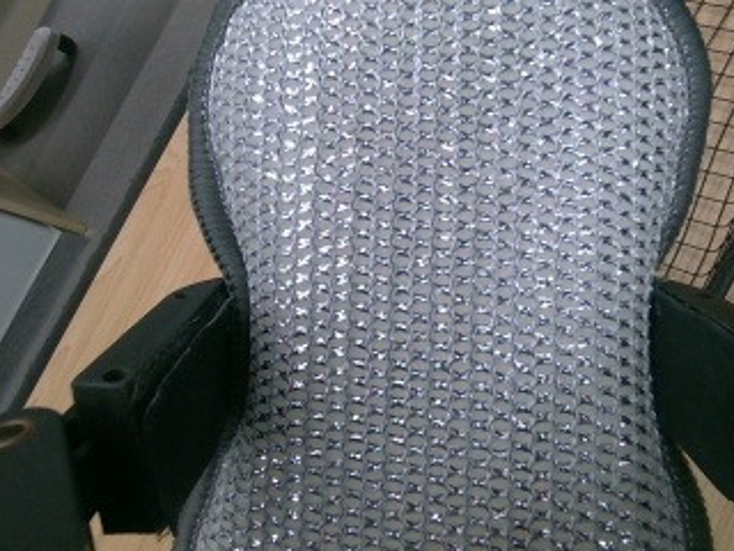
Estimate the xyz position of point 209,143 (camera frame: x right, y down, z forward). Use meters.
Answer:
(-0.028, -0.024, 0.089)

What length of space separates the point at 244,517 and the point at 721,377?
0.081 meters

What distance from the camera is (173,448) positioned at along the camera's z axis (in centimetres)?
7.2

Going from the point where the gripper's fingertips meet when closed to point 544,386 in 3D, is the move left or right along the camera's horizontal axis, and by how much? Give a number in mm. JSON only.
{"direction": "right", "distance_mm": 18}

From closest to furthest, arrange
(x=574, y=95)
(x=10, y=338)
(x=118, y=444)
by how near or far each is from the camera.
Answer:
(x=118, y=444)
(x=574, y=95)
(x=10, y=338)

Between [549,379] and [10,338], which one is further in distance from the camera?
[10,338]

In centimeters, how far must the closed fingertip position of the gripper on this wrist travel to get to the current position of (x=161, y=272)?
32.6

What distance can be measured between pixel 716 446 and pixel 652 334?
2.0 centimetres

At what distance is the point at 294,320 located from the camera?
87 millimetres

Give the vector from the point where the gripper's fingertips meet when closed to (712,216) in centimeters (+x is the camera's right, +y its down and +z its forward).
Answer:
(15.9, -3.7, 12.8)

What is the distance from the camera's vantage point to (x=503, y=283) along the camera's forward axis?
3.35 inches

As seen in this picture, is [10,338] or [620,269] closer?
[620,269]

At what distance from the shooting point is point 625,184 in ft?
0.278

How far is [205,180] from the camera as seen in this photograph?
0.090 metres

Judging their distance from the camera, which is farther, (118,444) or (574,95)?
(574,95)

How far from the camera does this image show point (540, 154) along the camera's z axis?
0.085 meters

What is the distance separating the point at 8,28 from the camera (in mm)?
1077

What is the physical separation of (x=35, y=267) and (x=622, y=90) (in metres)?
1.524

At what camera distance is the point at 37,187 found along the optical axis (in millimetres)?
1494

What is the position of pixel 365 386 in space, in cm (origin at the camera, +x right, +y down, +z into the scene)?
(0.0, 1.9, 8.5)

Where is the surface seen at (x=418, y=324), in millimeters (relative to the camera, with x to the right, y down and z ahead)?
(9, 8, 86)

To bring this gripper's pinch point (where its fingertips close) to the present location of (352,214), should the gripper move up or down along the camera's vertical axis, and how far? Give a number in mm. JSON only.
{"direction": "up", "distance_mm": 18}

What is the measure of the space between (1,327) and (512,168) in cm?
159.8

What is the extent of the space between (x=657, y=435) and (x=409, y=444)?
0.043 meters

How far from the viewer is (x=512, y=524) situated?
84mm

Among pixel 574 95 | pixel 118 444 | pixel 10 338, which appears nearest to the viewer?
pixel 118 444

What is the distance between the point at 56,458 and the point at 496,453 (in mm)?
64
